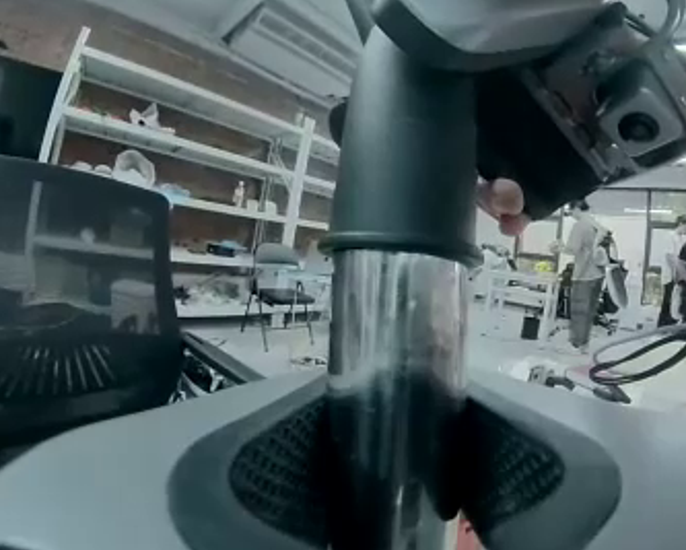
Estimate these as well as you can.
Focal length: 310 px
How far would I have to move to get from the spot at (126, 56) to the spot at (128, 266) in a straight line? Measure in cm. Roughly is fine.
The distance is about 295 cm.
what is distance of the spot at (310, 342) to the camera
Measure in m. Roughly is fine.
It's 2.82 m away.
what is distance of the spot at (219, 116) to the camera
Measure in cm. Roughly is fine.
277 cm, roughly.
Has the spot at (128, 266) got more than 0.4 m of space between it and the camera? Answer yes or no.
Yes.
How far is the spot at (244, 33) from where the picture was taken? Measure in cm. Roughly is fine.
Around 242 cm.
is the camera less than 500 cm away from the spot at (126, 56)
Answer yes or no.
Yes.
